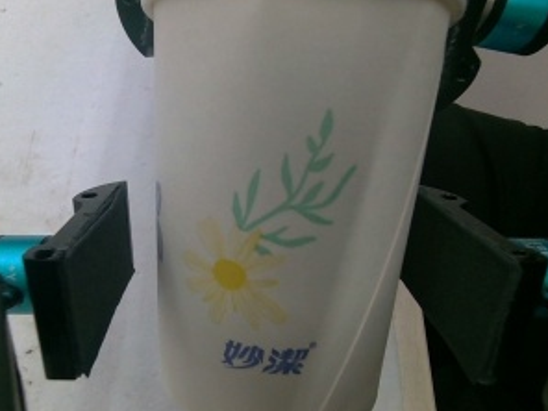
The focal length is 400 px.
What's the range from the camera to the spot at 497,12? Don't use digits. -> Ninety millimetres
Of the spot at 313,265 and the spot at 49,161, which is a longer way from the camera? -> The spot at 49,161
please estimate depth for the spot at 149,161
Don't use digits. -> One hundred eighty-four millimetres
